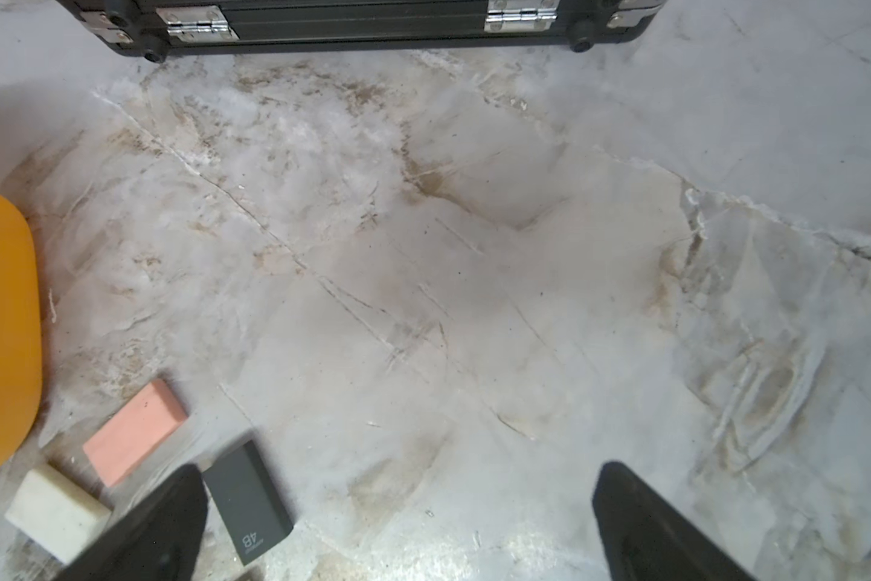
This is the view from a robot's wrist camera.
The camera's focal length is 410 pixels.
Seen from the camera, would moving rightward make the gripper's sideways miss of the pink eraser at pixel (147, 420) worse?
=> Yes
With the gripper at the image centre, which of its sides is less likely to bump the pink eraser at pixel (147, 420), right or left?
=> Right
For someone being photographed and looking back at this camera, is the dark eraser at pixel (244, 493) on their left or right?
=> Right
